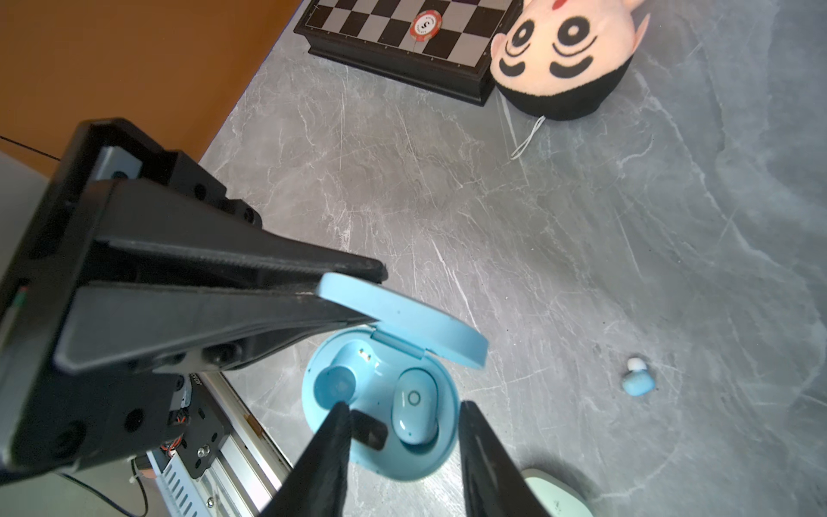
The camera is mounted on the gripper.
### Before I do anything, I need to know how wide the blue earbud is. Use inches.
0.6in.

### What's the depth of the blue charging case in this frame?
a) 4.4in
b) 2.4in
a

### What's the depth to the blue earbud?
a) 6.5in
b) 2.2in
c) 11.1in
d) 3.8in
d

